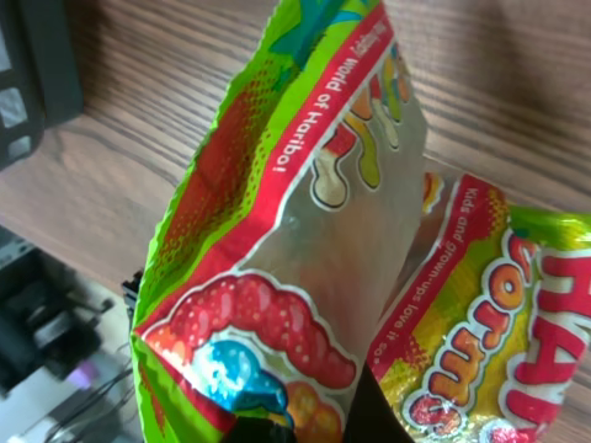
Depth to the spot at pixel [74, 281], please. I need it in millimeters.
1683
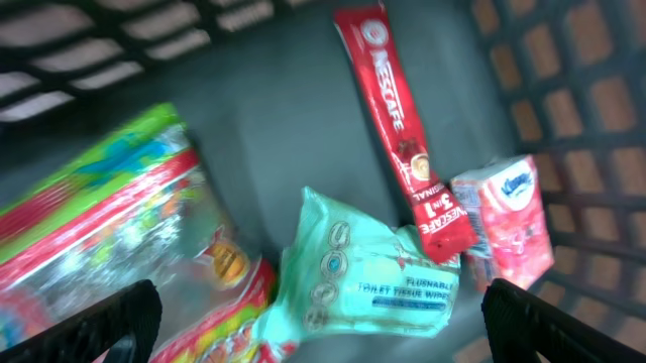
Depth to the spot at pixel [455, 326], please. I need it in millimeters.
214
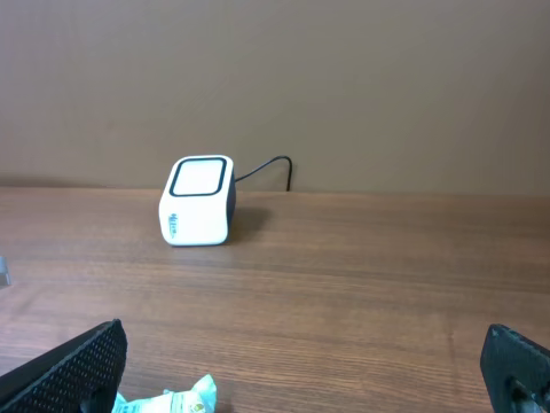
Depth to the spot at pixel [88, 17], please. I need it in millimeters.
596
